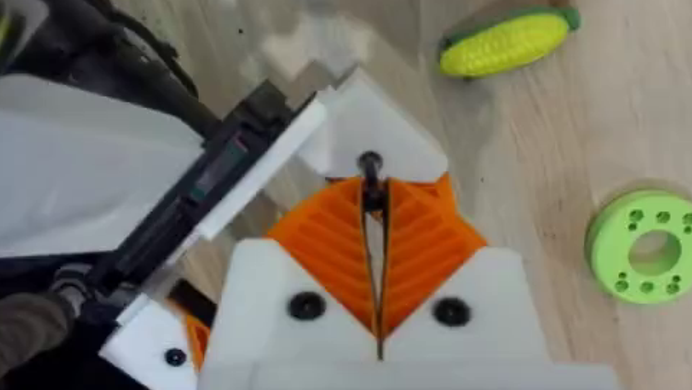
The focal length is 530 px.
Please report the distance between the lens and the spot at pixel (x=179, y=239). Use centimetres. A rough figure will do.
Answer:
About 22 centimetres.
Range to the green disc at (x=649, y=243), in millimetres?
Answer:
Depth: 401 millimetres.
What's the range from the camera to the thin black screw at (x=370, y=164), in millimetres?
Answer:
Roughly 204 millimetres from the viewpoint.
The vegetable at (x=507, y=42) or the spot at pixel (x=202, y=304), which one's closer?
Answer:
The spot at pixel (x=202, y=304) is closer to the camera.
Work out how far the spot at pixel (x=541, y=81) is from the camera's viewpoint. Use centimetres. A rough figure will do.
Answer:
Around 37 centimetres.
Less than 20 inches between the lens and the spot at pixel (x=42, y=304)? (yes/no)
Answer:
no
